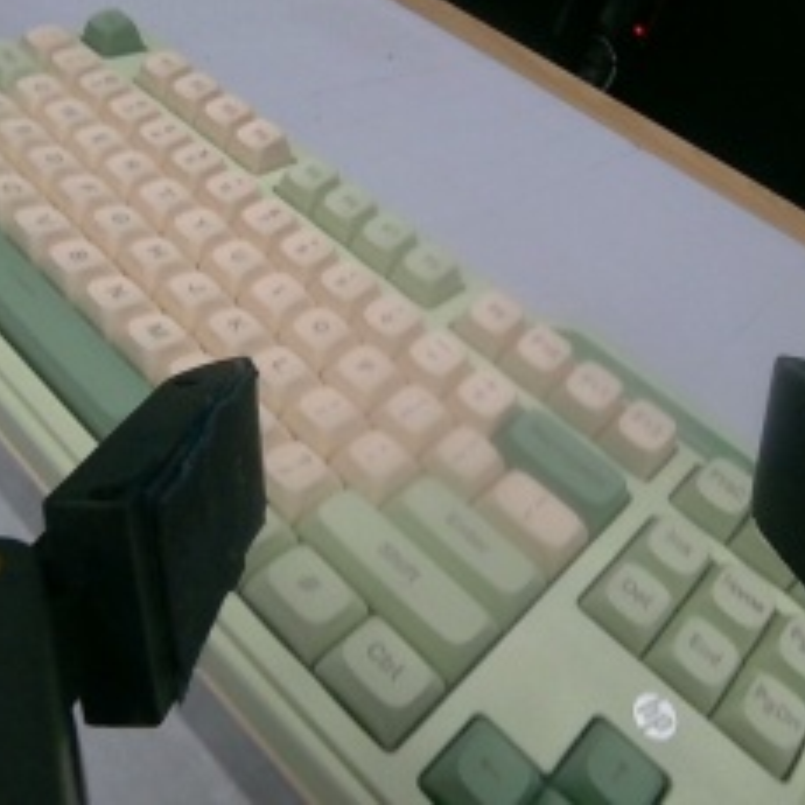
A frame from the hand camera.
Measured in 3D, the distance from the Ctrl key at pixel (386, 687) to the spacebar at pixel (82, 369) is 109 millimetres.
Edge to edge, the Ctrl key at pixel (386, 687) spans 21 millimetres.
Out of the spacebar and the Ctrl key at pixel (386, 687), the one further from the camera is the spacebar.
